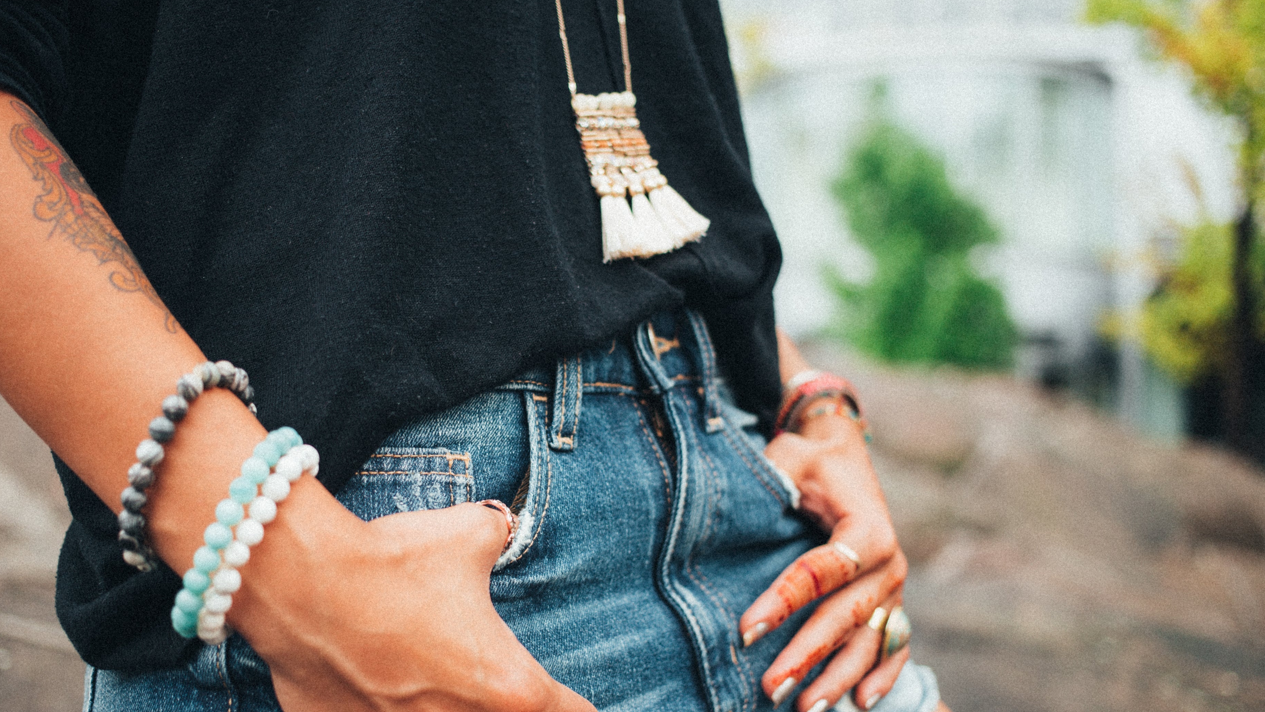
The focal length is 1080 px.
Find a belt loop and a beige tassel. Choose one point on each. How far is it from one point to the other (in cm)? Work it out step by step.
Belt loop: at (707, 372), depth ≈ 44.4 cm
Beige tassel: at (633, 178), depth ≈ 42.0 cm
Offset across the image ≈ 8.1 cm
Depth offset = 44.4 - 42.0 = 2.4 cm
Straight-line distance = √(offset across the image² + depth offset²) = √(8.1² + 2.4²) = 8.4 cm
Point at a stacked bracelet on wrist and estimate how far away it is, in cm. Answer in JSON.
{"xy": [245, 534], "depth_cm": 30.1}
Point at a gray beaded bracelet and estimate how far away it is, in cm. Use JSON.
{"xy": [158, 452], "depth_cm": 30.4}
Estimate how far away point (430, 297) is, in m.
0.361
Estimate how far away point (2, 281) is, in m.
0.310
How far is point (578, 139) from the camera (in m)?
0.422
